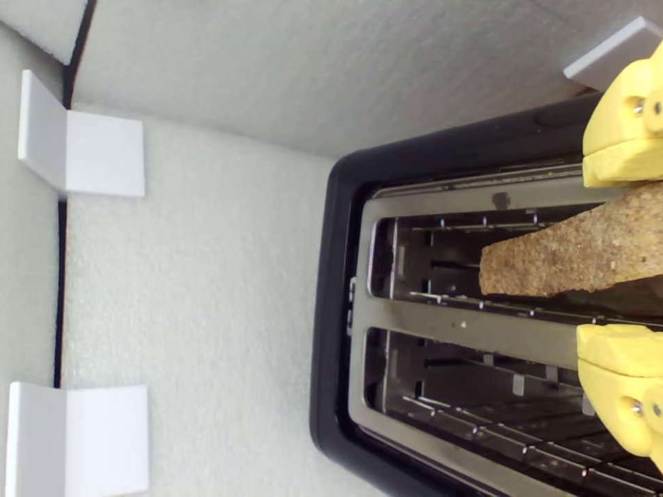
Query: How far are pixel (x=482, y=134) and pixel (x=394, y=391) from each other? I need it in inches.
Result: 7.2 inches.
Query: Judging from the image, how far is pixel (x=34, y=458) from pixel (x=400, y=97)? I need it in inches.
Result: 16.8 inches.
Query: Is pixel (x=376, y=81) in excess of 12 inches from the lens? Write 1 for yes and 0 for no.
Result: 1
